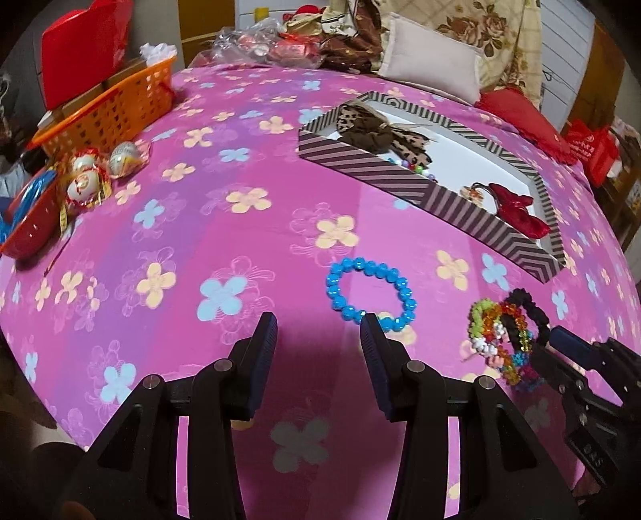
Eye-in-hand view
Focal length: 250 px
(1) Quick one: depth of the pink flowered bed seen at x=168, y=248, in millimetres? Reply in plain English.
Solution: From the viewpoint of this photo, the pink flowered bed seen at x=168, y=248 is 189 mm away.
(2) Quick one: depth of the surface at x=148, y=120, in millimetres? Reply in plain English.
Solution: From the viewpoint of this photo, the surface at x=148, y=120 is 333 mm away.
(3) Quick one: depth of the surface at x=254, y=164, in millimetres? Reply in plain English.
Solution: From the viewpoint of this photo, the surface at x=254, y=164 is 258 mm away.
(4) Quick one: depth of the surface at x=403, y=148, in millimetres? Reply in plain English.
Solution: From the viewpoint of this photo, the surface at x=403, y=148 is 270 mm away.
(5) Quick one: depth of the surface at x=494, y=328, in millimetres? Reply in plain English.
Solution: From the viewpoint of this photo, the surface at x=494, y=328 is 154 mm away.
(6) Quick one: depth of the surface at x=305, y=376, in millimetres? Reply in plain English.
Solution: From the viewpoint of this photo, the surface at x=305, y=376 is 142 mm away.
